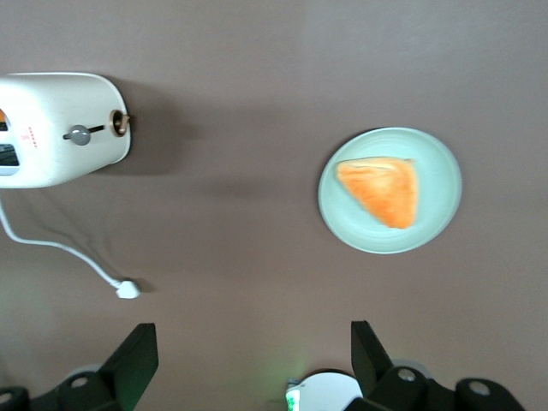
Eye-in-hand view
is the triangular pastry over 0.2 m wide No
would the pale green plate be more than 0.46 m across No
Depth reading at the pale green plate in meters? ~0.526 m
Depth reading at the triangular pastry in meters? ~0.466 m
